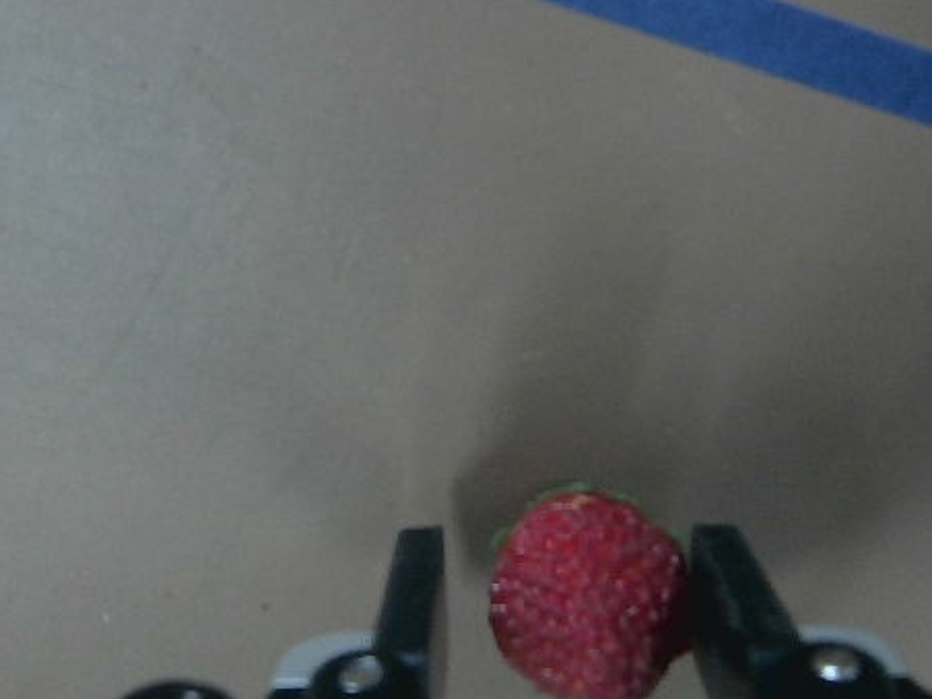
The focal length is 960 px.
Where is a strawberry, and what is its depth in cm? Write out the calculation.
Position in the image: (588, 586)
Edges: (509, 533), (667, 662)
Size in the image = √((667 − 509)² + (662 − 533)²) = 204 px
Physical size ≈ 2.8 cm
Depth = focal length × physical size ÷ size in the image = 960 × 2.8 ÷ 204 = 13.2 cm
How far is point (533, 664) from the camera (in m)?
0.135
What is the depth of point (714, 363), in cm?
15.1
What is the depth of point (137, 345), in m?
0.152
